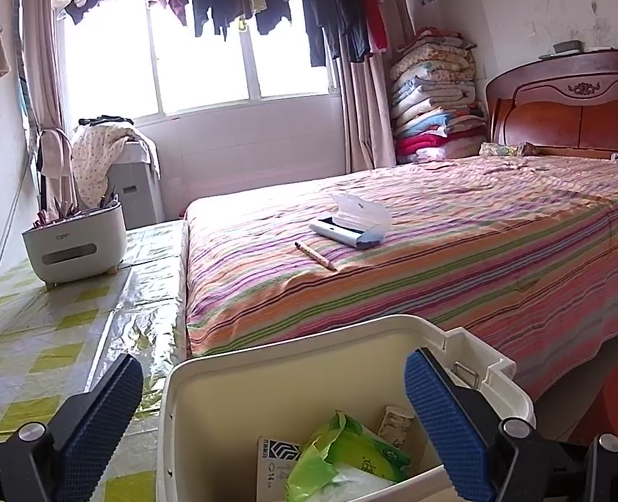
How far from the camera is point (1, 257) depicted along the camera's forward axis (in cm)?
108.4

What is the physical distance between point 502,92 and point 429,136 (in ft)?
2.19

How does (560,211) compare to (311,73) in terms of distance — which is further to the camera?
(311,73)

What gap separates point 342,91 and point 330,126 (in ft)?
1.07

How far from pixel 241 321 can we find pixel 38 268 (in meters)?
0.45

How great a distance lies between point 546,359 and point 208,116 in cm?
280.5

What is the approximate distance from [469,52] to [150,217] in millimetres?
2690

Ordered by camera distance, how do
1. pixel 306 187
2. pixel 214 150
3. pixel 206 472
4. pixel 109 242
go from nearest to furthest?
pixel 206 472, pixel 109 242, pixel 306 187, pixel 214 150

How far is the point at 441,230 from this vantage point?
1.886ft

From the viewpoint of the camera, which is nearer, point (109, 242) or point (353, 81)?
point (109, 242)

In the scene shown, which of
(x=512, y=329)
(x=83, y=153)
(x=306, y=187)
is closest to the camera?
(x=512, y=329)

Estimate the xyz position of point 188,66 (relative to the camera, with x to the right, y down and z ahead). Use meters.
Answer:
(-0.950, -1.513, 2.638)

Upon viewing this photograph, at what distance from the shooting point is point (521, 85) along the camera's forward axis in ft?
6.66

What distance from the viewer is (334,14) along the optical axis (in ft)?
7.66

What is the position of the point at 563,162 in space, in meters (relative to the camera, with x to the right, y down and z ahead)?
(1.287, -0.437, 1.504)

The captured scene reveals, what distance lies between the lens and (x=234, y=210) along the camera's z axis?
114.6 cm

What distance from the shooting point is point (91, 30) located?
2237mm

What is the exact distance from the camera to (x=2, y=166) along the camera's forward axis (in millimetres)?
1157

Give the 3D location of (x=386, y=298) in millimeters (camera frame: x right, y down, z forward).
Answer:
(100, 61, 470)

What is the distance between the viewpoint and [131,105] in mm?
2527

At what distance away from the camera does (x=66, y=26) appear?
6.841 ft

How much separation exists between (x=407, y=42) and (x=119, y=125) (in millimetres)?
2559
